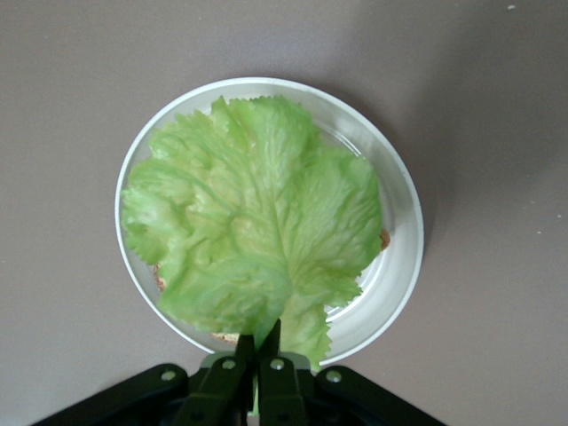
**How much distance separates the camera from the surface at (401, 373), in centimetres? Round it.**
27 cm

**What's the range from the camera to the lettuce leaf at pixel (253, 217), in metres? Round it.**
0.14 m

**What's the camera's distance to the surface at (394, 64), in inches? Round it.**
8 in

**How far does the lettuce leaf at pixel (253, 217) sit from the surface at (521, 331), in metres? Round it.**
0.22 m

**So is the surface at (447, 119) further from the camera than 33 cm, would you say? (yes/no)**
no

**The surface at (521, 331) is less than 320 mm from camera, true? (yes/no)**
yes

